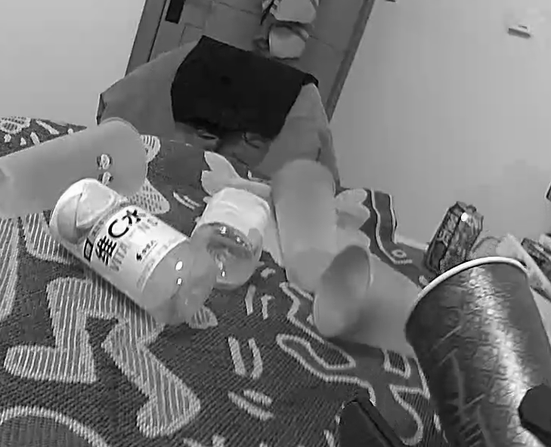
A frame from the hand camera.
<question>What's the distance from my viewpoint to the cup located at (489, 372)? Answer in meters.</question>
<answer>0.206</answer>
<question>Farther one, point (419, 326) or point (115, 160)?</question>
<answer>point (115, 160)</answer>
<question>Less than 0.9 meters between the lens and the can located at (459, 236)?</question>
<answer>yes</answer>
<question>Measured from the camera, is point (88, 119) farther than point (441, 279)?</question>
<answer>yes</answer>
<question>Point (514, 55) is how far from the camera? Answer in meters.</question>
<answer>1.186</answer>
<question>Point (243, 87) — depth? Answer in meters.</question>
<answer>1.076</answer>
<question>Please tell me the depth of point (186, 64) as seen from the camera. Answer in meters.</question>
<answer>1.080</answer>
